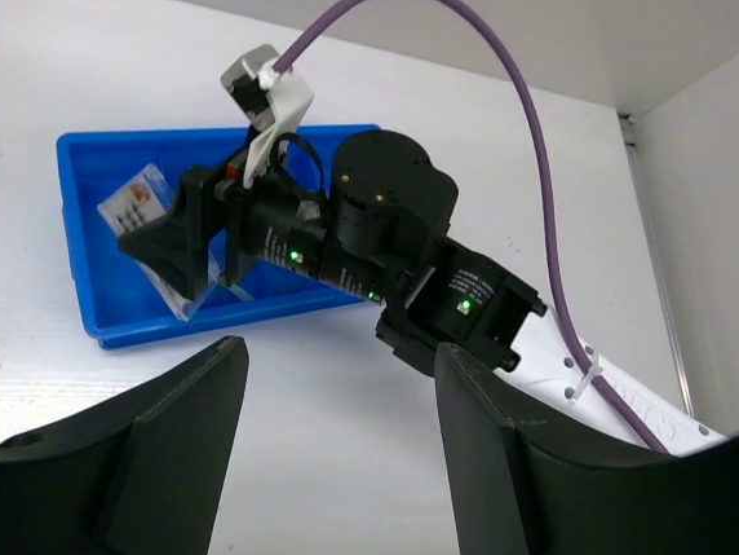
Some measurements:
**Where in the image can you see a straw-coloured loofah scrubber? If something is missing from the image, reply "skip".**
skip

**Give a pixel on a blue tray, and its distance along the optical axis in inches. If something is missing from the image, reply "skip".**
(242, 312), 19.0 in

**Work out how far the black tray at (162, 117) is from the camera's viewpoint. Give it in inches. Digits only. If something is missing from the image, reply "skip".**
skip

**What is the distance between the camera and the spot at (238, 273) in inches? Digits only.**
14.3

